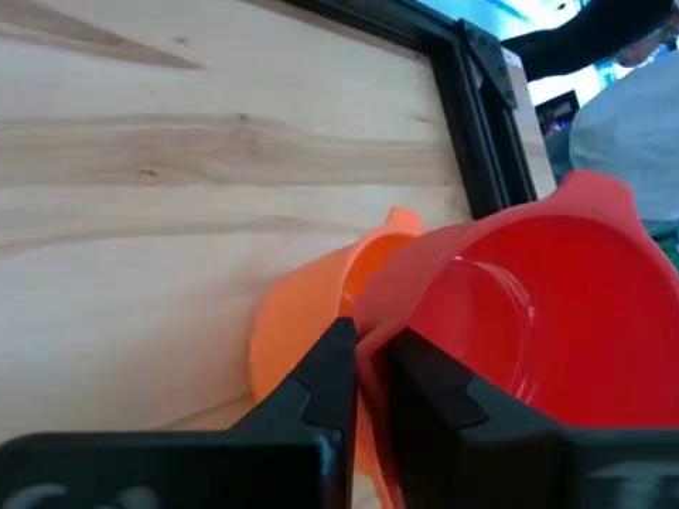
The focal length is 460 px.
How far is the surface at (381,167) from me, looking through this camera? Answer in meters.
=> 0.257 meters
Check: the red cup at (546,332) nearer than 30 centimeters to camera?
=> Yes
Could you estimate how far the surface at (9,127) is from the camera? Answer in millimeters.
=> 129 millimeters
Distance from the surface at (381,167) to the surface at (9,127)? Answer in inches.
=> 6.9 inches
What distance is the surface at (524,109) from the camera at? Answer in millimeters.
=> 451 millimeters
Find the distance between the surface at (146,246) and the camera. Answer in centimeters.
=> 15.0 centimeters
